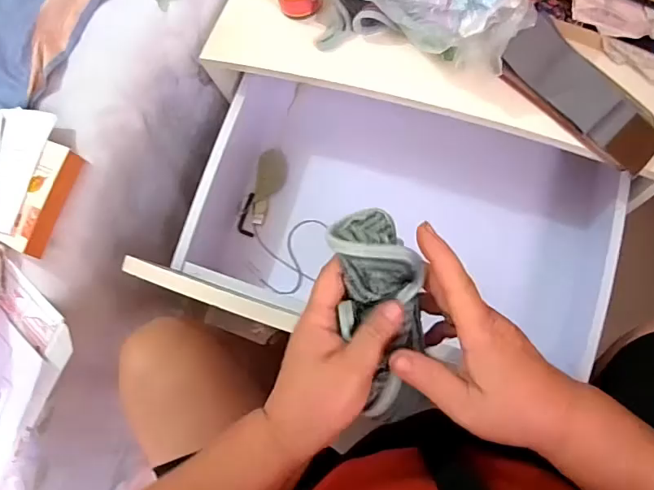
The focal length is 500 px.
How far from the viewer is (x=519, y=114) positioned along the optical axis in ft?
1.313

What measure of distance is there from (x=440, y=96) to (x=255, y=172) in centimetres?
25.7

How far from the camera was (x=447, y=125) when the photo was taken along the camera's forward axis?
55.4cm

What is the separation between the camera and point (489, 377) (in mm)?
261

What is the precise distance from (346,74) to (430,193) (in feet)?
0.605

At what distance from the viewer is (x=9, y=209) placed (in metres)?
0.411

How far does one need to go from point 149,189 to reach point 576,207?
47.5cm

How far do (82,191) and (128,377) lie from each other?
0.186m

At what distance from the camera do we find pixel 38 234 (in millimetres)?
415

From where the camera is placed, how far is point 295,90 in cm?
60.3

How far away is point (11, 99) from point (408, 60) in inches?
16.60

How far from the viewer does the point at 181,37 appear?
48.6cm

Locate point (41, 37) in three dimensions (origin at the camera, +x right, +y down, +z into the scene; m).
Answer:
(-0.322, -0.231, 0.460)

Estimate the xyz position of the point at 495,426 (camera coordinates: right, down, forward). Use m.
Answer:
(0.096, 0.105, 0.261)

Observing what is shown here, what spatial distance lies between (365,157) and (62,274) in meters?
0.358

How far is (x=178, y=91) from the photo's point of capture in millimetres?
513

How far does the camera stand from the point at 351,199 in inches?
22.34

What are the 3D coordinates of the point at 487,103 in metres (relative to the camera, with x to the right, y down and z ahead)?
(0.141, -0.124, 0.409)
